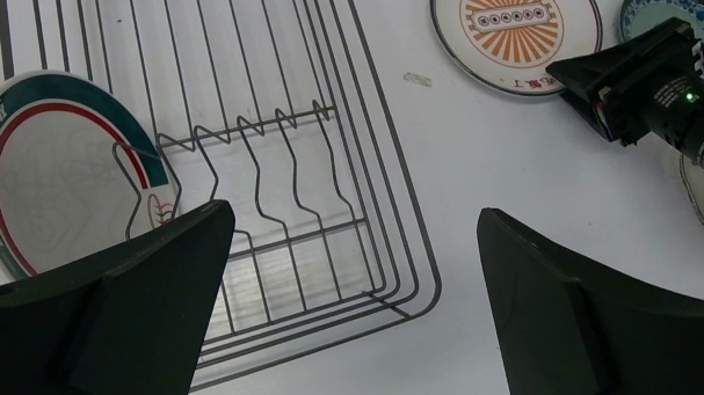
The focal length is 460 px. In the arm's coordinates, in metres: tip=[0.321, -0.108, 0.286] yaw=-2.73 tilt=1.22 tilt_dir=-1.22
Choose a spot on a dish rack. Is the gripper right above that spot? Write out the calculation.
Dish rack: pixel (204, 7)
Going straight down, the gripper lands at: (315, 280)
Error right in the picture: about -0.125 m
Error up in the picture: about 0.268 m
Picture right, in the arm's axes = (cos(yaw), sin(yaw)) = (cos(-2.73), sin(-2.73)) = (-0.916, -0.400)
Picture up, in the arm's axes = (-sin(yaw), cos(yaw)) = (0.400, -0.916)
Move = error right * picture right + error up * picture up = -0.125 * (-0.916, -0.400) + 0.268 * (0.400, -0.916) = (0.222, -0.195) m
Goal = tip + move = (0.321, -0.108) + (0.222, -0.195) = (0.543, -0.303) m
Distance to move = sqrt(0.222^2 + (-0.195)^2) = 0.295 m
Lined up (within 0.02 m)? 0.295 >= 0.02, so no
